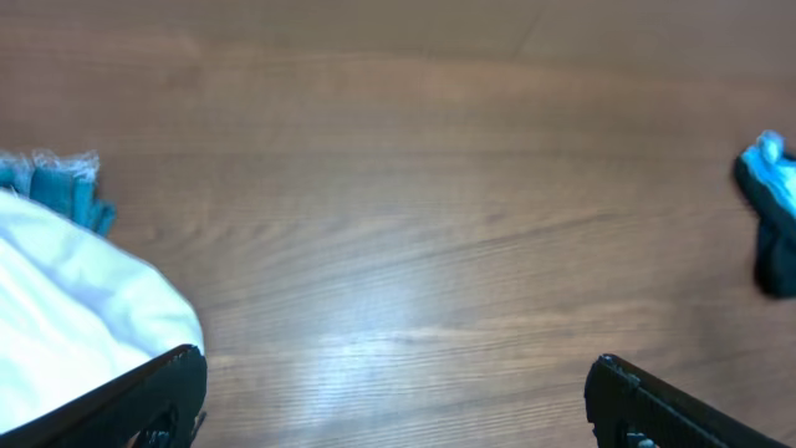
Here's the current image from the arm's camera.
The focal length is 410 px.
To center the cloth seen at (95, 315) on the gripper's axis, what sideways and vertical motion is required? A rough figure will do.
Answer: The gripper should go 19 cm to the left and 9 cm down.
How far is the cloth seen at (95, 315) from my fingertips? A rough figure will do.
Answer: 25 cm in a straight line.
